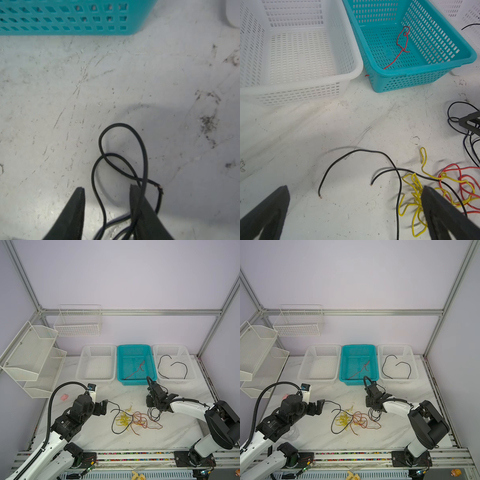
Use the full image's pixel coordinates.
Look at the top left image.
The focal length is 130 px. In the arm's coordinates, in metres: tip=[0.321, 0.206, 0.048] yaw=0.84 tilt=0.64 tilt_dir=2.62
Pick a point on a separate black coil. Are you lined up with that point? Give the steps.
Separate black coil: at (145, 160)
Where the gripper would land if it went straight down: (109, 180)
Error right in the picture ≈ 0.033 m
Error up in the picture ≈ 0.017 m
Picture right, in the arm's axes = (cos(yaw), sin(yaw)) = (cos(0.84), sin(0.84)) = (0.667, 0.745)
Picture up, in the arm's axes = (-sin(yaw), cos(yaw)) = (-0.745, 0.667)
Move = error right × picture right + error up × picture up = 0.033 × (0.667, 0.745) + 0.017 × (-0.745, 0.667) = (0.009, 0.036) m
Goal = tip + move = (0.321, 0.206) + (0.009, 0.036) = (0.330, 0.242) m
Distance to move = √(0.009² + 0.036²) = 0.037 m
Lined up (within 0.02 m)? 0.037 ≥ 0.02, so no
